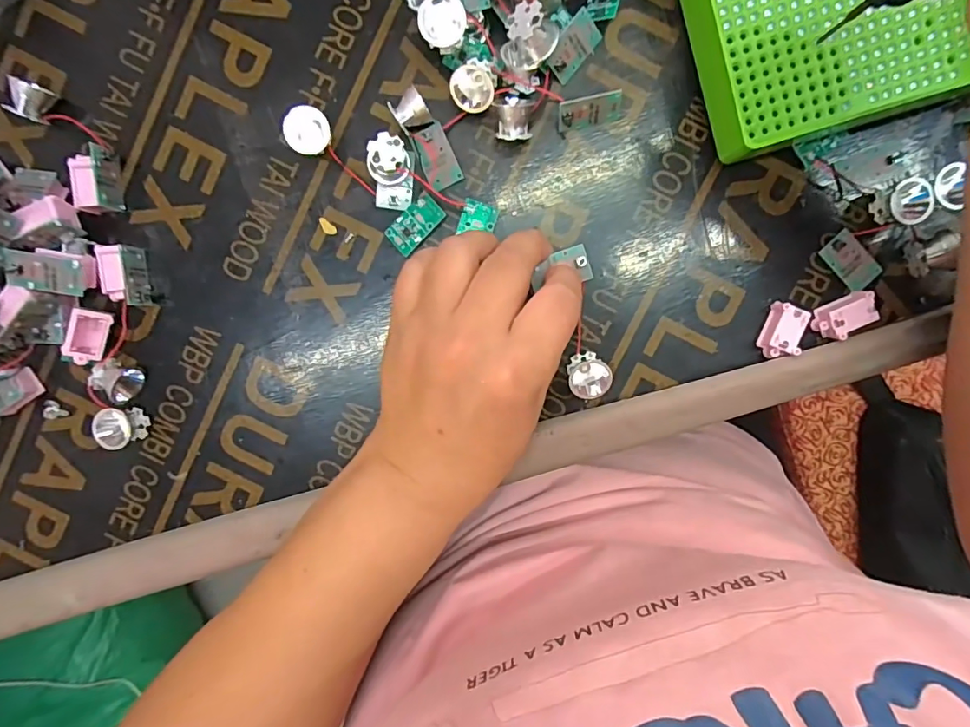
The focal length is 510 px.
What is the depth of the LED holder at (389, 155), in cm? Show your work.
Endpoints: (387, 132), (388, 185)
Real size ≈ 2.9 cm
Apparent size = sqrt((388 - 387)^2 + (185 - 132)^2) = 53 px
Depth = focal length * real size / apparent size = 510 * 2.9 / 53 = 27.9 cm
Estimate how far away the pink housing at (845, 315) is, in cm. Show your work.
Endpoints: (810, 326), (875, 298)
Real size ≈ 3.9 cm
Apparent size = sqrt((875 - 810)^2 + (326 - 298)^2) = 71 px
Depth = focal length * real size / apparent size = 510 * 3.9 / 71 = 28.0 cm
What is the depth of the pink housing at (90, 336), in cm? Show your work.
Endpoints: (94, 310), (77, 365)
Real size ≈ 3.2 cm
Apparent size = sqrt((94 - 77)^2 + (365 - 310)^2) = 58 px
Depth = focal length * real size / apparent size = 510 * 3.2 / 58 = 28.1 cm
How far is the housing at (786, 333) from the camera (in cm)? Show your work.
Endpoints: (787, 302), (770, 359)
Real size ≈ 3.3 cm
Apparent size = sqrt((787 - 770)^2 + (359 - 302)^2) = 59 px
Depth = focal length * real size / apparent size = 510 * 3.3 / 59 = 28.5 cm
